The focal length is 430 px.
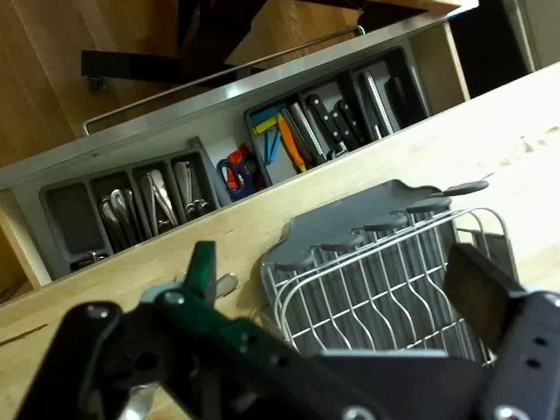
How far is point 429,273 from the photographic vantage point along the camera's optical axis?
1.990 feet

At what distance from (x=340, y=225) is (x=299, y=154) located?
23.2cm

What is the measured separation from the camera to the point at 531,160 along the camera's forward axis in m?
0.705

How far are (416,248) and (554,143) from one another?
0.319 m

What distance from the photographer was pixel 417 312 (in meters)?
0.607

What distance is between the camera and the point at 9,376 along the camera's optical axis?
48.6 cm

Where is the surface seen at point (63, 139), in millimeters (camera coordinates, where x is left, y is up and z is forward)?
(650, 212, 1241)

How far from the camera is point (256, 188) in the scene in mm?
748

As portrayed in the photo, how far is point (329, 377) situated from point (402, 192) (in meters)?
0.549

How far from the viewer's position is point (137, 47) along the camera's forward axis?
50.55 inches

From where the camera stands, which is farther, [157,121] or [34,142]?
[34,142]

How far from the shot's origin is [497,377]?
0.267 feet

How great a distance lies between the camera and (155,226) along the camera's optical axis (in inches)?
27.11

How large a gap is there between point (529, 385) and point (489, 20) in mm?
1314

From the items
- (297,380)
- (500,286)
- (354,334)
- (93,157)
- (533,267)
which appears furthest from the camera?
(533,267)

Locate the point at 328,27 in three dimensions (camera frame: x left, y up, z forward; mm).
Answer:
(-162, 622, 1473)

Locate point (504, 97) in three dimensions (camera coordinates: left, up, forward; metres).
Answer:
(-0.340, 0.172, 0.681)

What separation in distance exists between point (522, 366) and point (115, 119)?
1244 mm

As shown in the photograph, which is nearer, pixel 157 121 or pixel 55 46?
pixel 157 121

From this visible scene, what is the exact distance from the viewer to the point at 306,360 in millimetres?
87

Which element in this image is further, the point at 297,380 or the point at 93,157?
the point at 93,157

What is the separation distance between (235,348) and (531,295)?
8.8 cm

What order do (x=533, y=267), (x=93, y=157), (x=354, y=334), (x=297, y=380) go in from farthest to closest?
1. (x=533, y=267)
2. (x=93, y=157)
3. (x=354, y=334)
4. (x=297, y=380)
